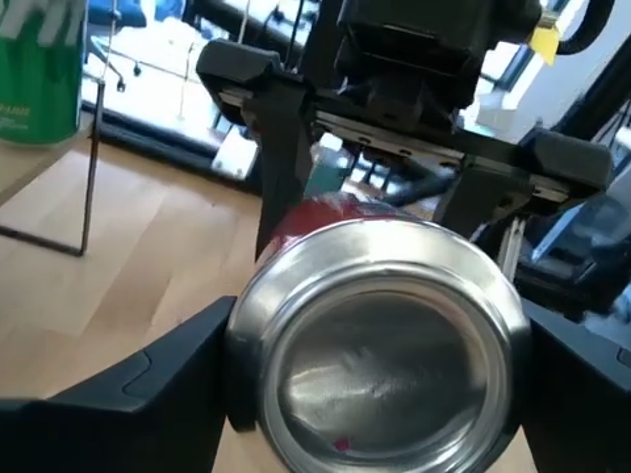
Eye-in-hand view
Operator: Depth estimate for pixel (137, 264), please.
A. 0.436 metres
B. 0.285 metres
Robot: A.
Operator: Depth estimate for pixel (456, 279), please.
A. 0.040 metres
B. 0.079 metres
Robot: B.
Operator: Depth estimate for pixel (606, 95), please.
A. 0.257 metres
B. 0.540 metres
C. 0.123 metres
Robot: B.
